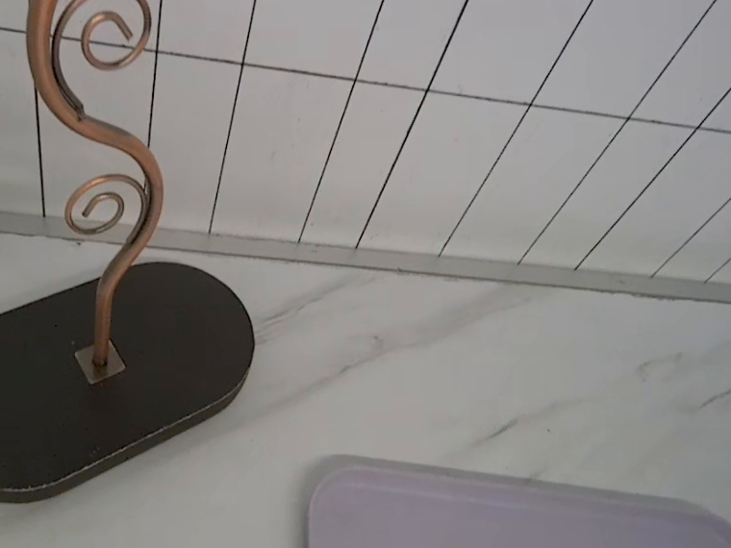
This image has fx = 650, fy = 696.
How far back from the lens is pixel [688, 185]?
0.572 meters.
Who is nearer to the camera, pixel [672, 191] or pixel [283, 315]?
Pixel [283, 315].
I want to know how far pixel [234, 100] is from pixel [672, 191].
0.348 meters.
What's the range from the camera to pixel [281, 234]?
0.518 meters.
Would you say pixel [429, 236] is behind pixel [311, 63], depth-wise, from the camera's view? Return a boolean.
True
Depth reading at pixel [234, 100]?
0.428 meters.
